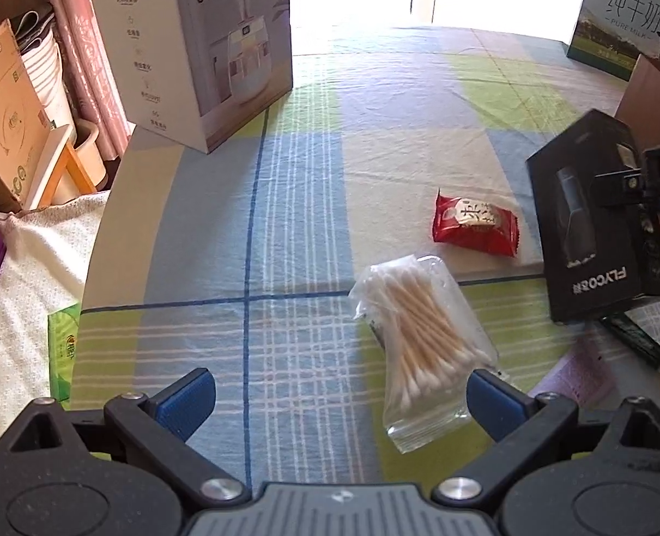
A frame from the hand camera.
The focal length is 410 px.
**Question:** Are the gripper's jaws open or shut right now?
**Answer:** The gripper is open, with a wide gap between its two blue-padded fingers.

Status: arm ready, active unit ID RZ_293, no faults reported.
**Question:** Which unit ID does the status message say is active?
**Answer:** RZ_293

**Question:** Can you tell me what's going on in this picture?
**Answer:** A robot gripper reaches over a table with a plaid cloth in blue, green and beige, holding a clear bag of cotton swabs, a small red packet and several boxes, with more household items off to the left.

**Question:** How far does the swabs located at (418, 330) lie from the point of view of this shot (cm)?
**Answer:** 19.8 cm

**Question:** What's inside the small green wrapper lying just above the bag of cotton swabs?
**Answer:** That wrapper is red, not green, and its contents aren't visible.

